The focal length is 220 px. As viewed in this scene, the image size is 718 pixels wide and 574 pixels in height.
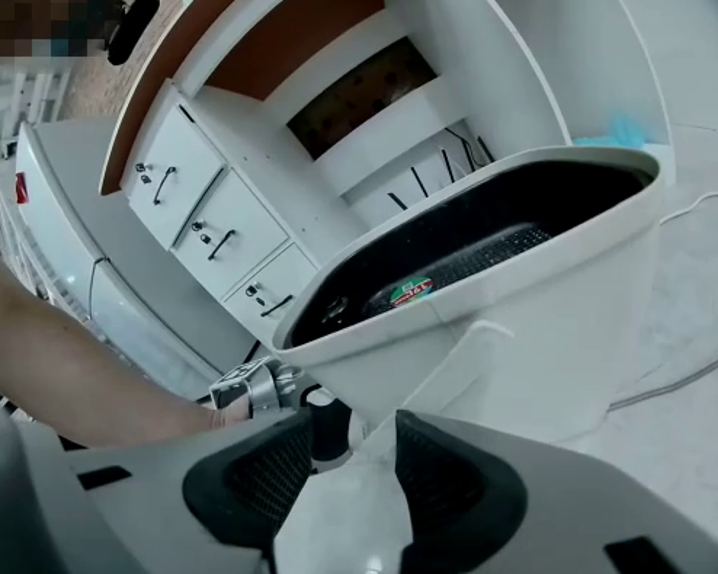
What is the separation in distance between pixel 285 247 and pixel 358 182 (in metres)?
0.441

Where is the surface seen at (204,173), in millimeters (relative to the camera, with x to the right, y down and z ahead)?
(-298, -227, 351)

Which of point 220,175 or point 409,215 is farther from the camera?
point 220,175

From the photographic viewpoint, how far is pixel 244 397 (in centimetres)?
18.9

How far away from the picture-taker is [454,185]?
0.226 m

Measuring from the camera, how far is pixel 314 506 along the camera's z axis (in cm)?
21.9

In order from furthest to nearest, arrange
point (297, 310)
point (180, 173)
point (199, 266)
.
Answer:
1. point (199, 266)
2. point (180, 173)
3. point (297, 310)

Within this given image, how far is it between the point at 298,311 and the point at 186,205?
0.422 meters

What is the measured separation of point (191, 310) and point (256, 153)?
0.664 m

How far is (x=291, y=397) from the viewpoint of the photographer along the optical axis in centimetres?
21.4

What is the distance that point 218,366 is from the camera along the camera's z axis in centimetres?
75.8

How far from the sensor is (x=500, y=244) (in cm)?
21.4

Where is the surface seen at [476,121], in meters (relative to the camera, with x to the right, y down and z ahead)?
(0.343, -0.490, 0.526)

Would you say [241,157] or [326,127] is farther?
[326,127]

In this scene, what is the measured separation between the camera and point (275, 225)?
41.0cm

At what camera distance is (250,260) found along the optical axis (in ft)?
1.499

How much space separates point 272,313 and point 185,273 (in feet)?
1.825

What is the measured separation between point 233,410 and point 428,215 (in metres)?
0.293

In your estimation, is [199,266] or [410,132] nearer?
[199,266]

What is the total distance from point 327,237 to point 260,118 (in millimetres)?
442

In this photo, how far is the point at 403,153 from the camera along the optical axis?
0.670 metres

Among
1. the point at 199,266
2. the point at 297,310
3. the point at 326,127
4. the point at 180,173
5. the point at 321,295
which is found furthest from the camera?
the point at 326,127

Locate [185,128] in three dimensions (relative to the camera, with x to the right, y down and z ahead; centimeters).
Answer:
(-32.6, -31.2, 30.4)
